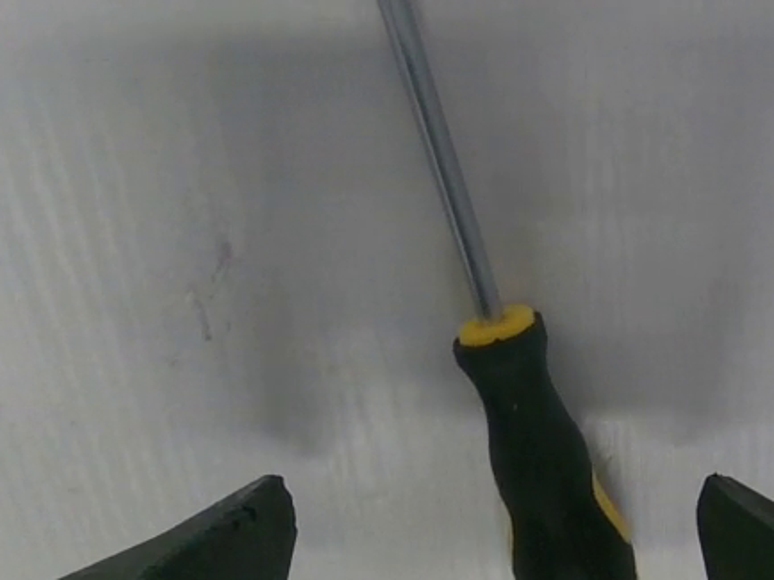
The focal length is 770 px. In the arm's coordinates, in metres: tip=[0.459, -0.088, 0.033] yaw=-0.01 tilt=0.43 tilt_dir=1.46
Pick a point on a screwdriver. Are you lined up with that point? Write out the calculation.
Screwdriver: at (573, 554)
Where the gripper would land: (495, 462)
Gap right in the picture ≈ 0.017 m
Gap up in the picture ≈ -0.023 m
Picture right, in the arm's axes = (cos(yaw), sin(yaw)) = (cos(-0.01), sin(-0.01)) = (1.000, -0.010)
Picture up, in the arm's axes = (-sin(yaw), cos(yaw)) = (0.010, 1.000)
Move = gap right · picture right + gap up · picture up = 0.017 · (1.000, -0.010) + (-0.023) · (0.010, 1.000) = (0.017, -0.023) m
Target = tip + move = (0.459, -0.088) + (0.017, -0.023) = (0.476, -0.111) m
Distance to move = √(0.017² + (-0.023)²) = 0.029 m
Lined up (within 0.02 m)? 0.029 ≥ 0.02, so no
